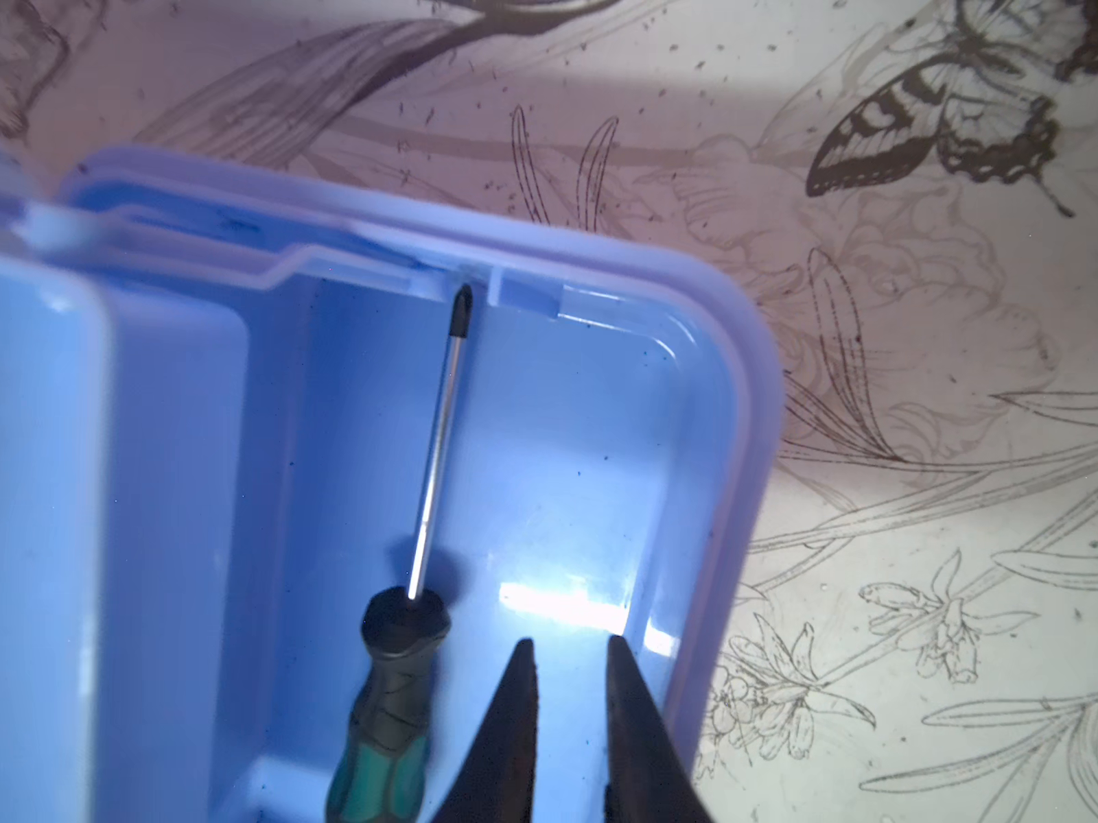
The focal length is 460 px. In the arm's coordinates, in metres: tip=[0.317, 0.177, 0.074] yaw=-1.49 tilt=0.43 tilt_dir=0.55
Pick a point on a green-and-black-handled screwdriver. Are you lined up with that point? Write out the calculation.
Green-and-black-handled screwdriver: at (394, 684)
Spot straight below the gripper: (610, 551)
Error right in the image ≈ -0.066 m
Error up in the image ≈ -0.039 m
Image right, in the arm's axes = (cos(yaw), sin(yaw)) = (cos(-1.49), sin(-1.49)) = (0.081, -0.997)
Image up, in the arm's axes = (-sin(yaw), cos(yaw)) = (0.997, 0.081)
Move = error right × image right + error up × image up = -0.066 × (0.081, -0.997) + (-0.039) × (0.997, 0.081) = (-0.044, 0.063) m
New position = tip + move = (0.317, 0.177) + (-0.044, 0.063) = (0.273, 0.240) m
Distance to move = √((-0.044)² + 0.063²) = 0.077 m
Lined up (within 0.02 m)? 0.077 ≥ 0.02, so no
